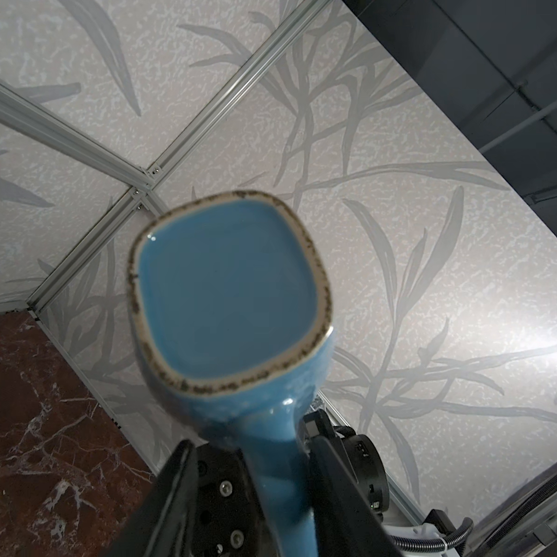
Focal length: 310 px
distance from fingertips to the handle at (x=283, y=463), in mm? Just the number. 16
